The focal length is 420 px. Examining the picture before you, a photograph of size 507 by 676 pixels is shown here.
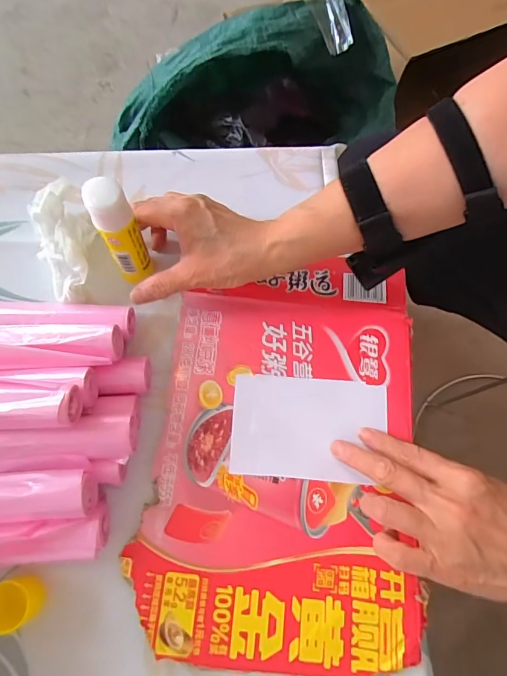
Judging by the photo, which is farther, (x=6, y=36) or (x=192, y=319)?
(x=6, y=36)

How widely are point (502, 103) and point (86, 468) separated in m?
0.344

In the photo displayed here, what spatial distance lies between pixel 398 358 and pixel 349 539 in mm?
151

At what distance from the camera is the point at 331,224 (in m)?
0.291

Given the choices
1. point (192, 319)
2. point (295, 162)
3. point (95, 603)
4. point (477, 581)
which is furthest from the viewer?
point (295, 162)

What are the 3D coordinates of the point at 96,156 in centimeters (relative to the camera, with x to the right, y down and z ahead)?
(-15.7, -18.2, 42.0)

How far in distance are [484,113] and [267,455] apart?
10.58 inches

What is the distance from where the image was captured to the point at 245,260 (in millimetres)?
308

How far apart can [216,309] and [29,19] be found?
1183 mm

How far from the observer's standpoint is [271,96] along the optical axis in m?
0.641

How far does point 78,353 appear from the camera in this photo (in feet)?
1.012

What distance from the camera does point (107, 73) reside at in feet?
3.471

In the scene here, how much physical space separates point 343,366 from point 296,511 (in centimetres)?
12.3

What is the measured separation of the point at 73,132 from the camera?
3.113 feet

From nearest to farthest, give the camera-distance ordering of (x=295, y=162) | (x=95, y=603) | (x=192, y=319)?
1. (x=95, y=603)
2. (x=192, y=319)
3. (x=295, y=162)

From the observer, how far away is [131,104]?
0.548 m

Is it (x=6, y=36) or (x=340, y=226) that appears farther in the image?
(x=6, y=36)

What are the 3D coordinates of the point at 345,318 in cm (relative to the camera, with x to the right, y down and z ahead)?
(8.1, -1.7, 37.0)

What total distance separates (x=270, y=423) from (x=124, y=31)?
3.930ft

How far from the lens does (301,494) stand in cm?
32.0

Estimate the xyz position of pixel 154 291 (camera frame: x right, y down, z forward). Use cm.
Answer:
(-7.9, -3.7, 33.4)

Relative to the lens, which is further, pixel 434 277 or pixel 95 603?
pixel 434 277

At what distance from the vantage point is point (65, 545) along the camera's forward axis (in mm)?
280
